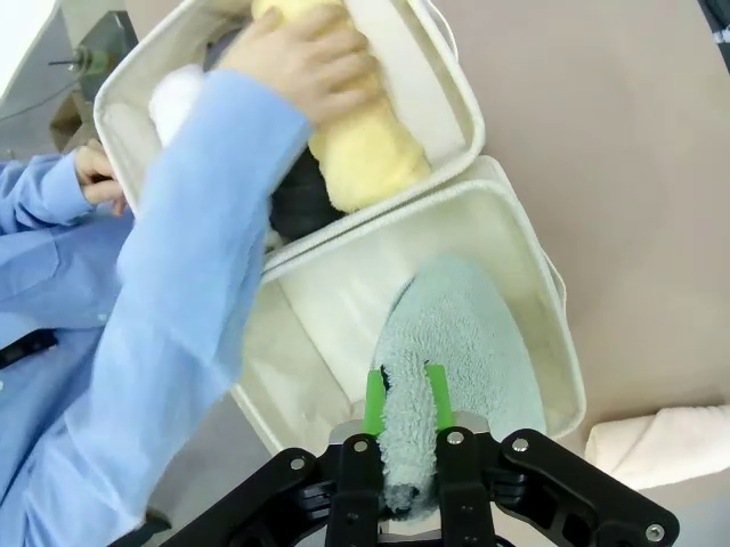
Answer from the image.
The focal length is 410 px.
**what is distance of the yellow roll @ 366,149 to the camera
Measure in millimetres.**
The camera sees the yellow roll @ 366,149 at a depth of 317 mm.

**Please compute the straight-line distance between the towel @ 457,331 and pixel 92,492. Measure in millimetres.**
A string stretched from the towel @ 457,331 to pixel 92,492 would measure 319 mm.

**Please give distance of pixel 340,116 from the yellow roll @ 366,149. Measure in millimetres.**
The distance of pixel 340,116 from the yellow roll @ 366,149 is about 42 mm.

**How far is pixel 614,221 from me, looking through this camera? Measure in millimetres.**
The depth of pixel 614,221 is 354 mm.

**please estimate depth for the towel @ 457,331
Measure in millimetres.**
The photo places the towel @ 457,331 at a depth of 178 mm.

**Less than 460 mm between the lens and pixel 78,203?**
Yes

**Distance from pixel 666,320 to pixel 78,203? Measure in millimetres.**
Pixel 666,320 lies at a distance from pixel 78,203 of about 636 mm.

